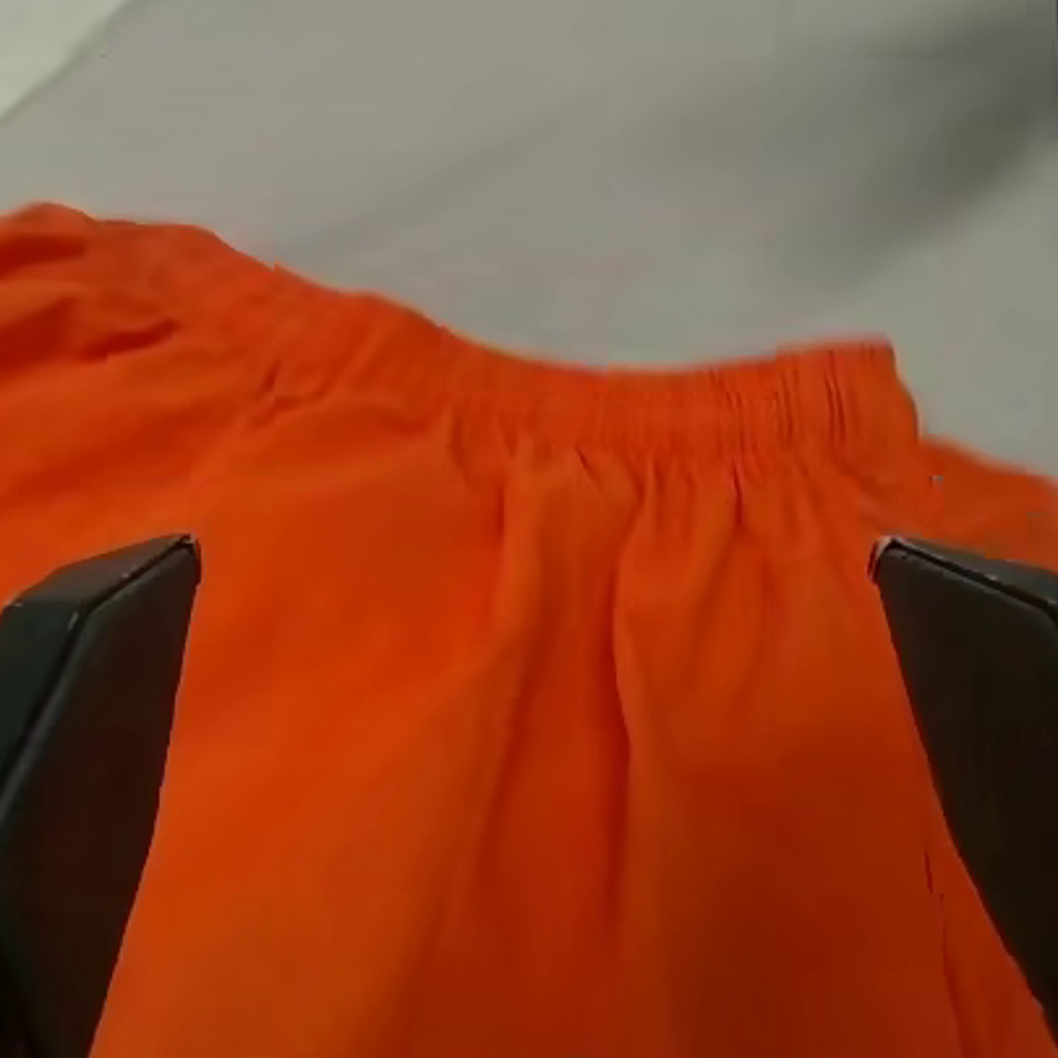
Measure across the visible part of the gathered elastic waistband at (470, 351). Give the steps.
Physical size ≈ 19.2 cm
Edge pixels: (146, 297), (914, 425)
Size in the image = √((914 − 146)² + (425 − 297)²) = 779 px
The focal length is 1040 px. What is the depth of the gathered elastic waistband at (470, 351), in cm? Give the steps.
Depth = focal length × physical size ÷ size in the image = 1040 × 19.2 ÷ 779 = 25.6 cm
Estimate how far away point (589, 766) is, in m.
0.197
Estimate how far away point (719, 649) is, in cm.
21.0
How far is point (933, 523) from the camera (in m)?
0.223
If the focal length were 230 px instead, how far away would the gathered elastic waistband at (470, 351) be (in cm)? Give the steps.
Depth = focal length × physical size ÷ size in the image = 230 × 19.2 ÷ 779 = 5.7 cm
